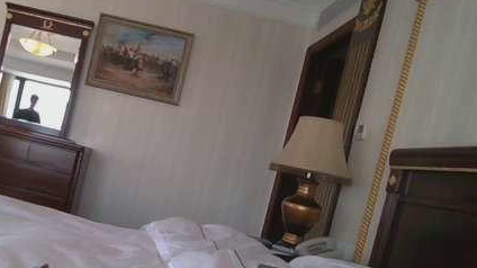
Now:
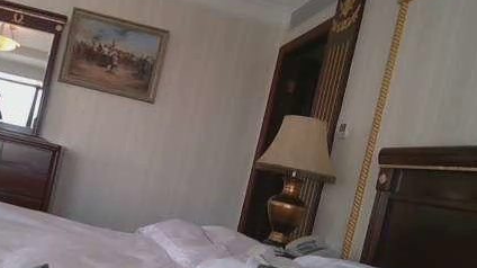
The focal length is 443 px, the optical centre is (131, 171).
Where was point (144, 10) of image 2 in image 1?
[169, 14]
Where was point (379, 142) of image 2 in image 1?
[394, 143]
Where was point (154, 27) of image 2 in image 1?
[179, 30]
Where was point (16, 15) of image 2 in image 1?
[45, 22]
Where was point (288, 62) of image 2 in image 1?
[315, 63]
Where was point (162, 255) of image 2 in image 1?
[148, 248]
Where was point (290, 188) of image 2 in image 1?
[304, 190]
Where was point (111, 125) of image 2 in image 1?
[136, 127]
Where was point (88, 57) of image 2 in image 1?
[114, 61]
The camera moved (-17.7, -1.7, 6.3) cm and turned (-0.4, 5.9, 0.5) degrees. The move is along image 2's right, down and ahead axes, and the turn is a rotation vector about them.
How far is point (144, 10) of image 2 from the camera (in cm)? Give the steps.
Same point in image 1: (169, 14)
Lens distortion: small
With the camera's turn undone = (169, 14) rotated by (0.4, -5.9, -0.5) degrees = (122, 11)
Shift in x = 122 − 144 = -22 px
Pixels from centre = 122 − 131 = -9 px
Depth = (focal length × move right − pixels from centre × move ahead) ÷ shift = (443 × (-17.7) − (-9) × 6.3) ÷ (-22) = (-7841.1 − (-56.7)) ÷ (-22) = -7784.4 ÷ (-22) = 353.8 cm
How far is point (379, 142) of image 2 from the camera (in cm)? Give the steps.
Same point in image 1: (394, 143)
Lens distortion: small
With the camera's turn undone = (394, 143) rotated by (0.4, -5.9, -0.5) degrees = (336, 139)
Shift in x = 336 − 379 = -43 px
Pixels from centre = 336 − 131 = 205 px
Depth = (focal length × move right − pixels from centre × move ahead) ÷ shift = (443 × (-17.7) − 205 × 6.3) ÷ (-43) = (-7841.1 − 1291.5) ÷ (-43) = -9132.6 ÷ (-43) = 212.4 cm
